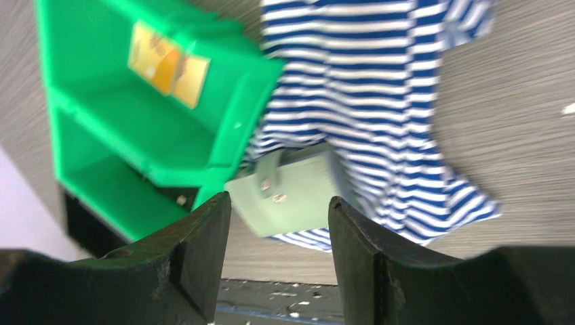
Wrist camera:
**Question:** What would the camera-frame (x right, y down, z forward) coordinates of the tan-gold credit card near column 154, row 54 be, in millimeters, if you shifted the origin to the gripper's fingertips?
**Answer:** (-118, -123, 124)

